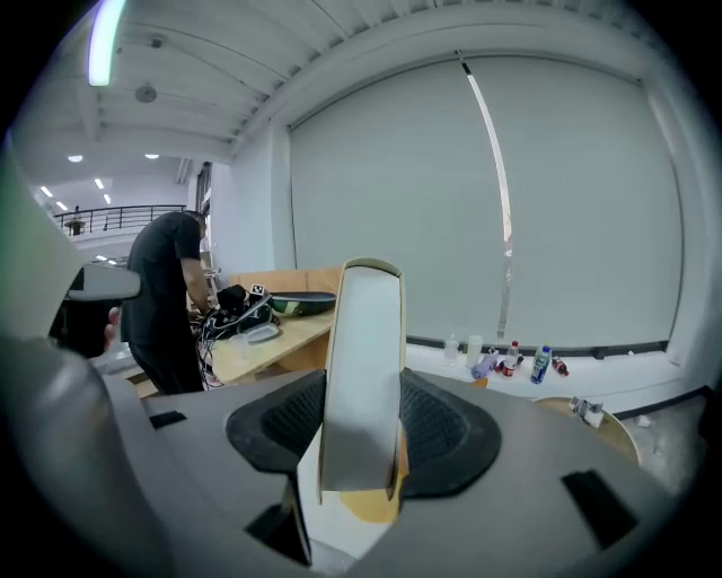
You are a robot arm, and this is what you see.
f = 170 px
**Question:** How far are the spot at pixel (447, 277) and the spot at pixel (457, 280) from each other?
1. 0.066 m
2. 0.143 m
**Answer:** 1

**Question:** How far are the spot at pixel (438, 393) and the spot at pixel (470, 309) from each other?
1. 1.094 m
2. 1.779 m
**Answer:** 1

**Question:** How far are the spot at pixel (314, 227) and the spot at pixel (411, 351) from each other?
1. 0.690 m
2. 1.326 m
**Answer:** 2

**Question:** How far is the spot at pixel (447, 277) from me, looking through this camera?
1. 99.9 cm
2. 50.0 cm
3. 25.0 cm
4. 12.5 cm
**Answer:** 1

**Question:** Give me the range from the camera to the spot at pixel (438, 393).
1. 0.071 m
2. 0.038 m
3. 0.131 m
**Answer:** 1

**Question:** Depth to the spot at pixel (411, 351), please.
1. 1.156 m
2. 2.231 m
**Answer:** 1

